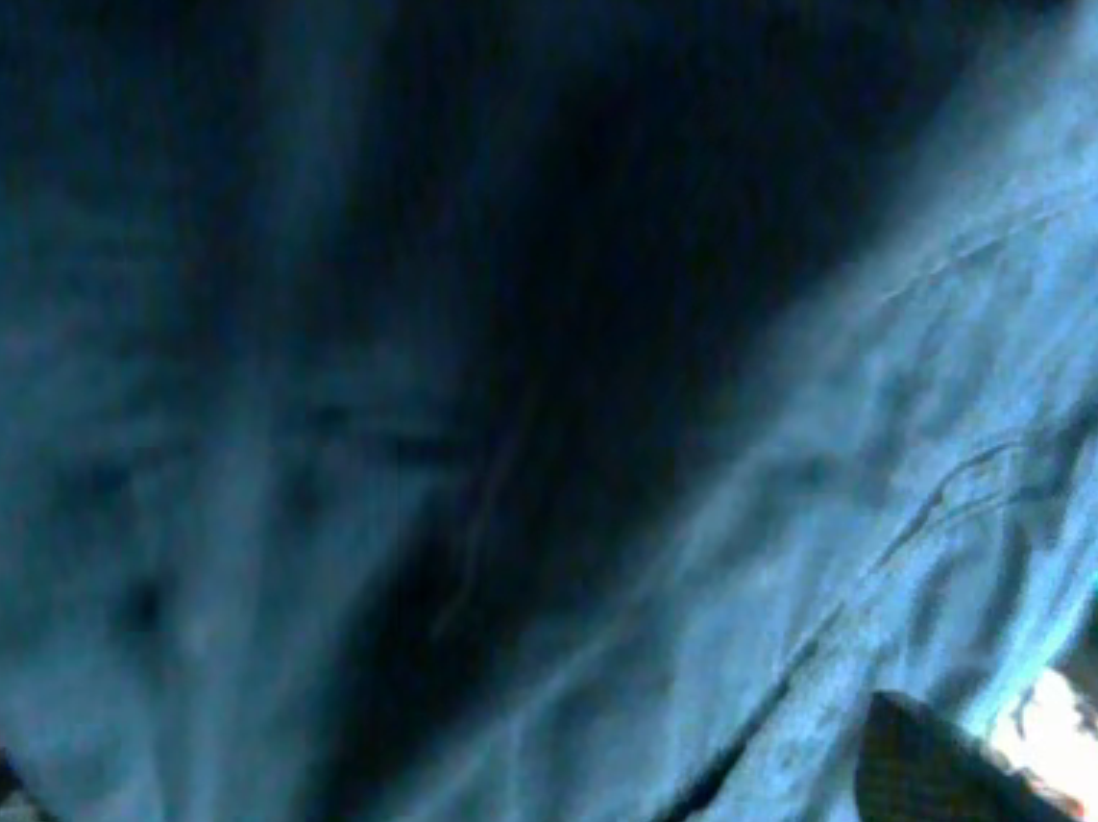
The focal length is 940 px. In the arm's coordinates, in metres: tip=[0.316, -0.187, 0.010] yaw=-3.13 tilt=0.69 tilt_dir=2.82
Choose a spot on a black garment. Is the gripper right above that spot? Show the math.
Black garment: at (505, 312)
Where the gripper would land: (373, 615)
Gap right in the image ≈ 0.022 m
Gap up in the image ≈ 0.031 m
Image right, in the arm's axes = (cos(yaw), sin(yaw)) = (cos(-3.13), sin(-3.13)) = (-1.000, -0.012)
Image up, in the arm's axes = (-sin(yaw), cos(yaw)) = (0.012, -1.000)
Move = gap right × image right + gap up × image up = 0.022 × (-1.000, -0.012) + 0.031 × (0.012, -1.000) = (-0.022, -0.031) m
Target = tip + move = (0.316, -0.187) + (-0.022, -0.031) = (0.294, -0.218) m
Length of the move = √((-0.022)² + (-0.031)²) = 0.038 m
Lined up (within 0.02 m)? 0.038 ≥ 0.02, so no
